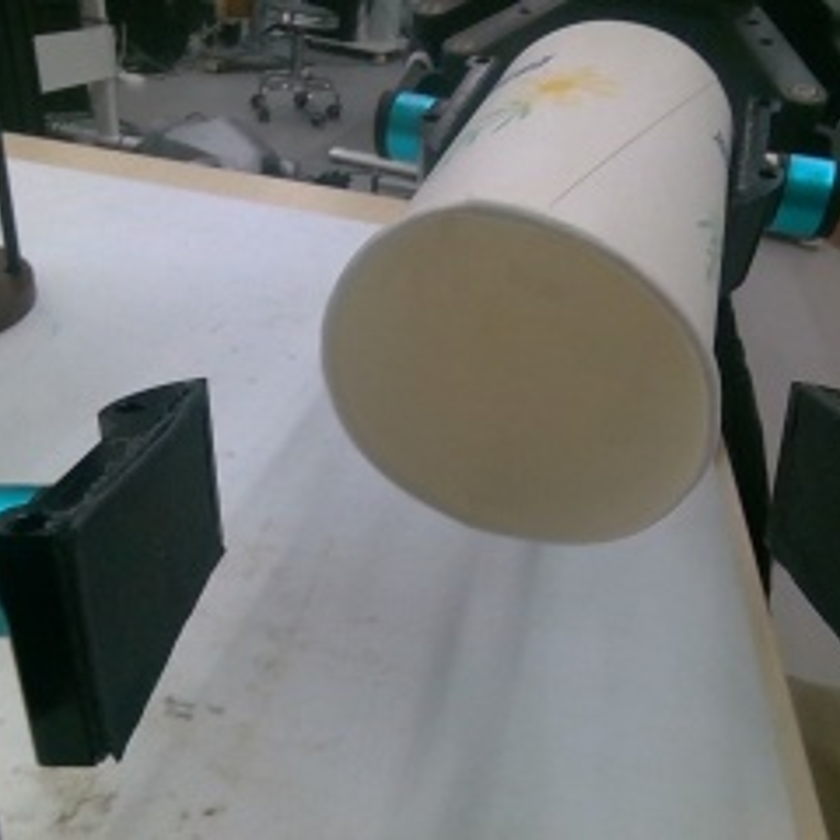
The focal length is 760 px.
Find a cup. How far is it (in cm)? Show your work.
Location: (523, 309)
Endpoints: (343, 270), (714, 287)
Size in the image = sqrt((714 - 343)^2 + (287 - 270)^2) = 371 px
Physical size: about 5.2 cm
Distance from the camera = focal length * physical size / size in the image = 760 * 5.2 / 371 = 10.7 cm
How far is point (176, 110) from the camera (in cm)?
308.8
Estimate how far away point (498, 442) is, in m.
0.12
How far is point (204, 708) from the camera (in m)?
0.20
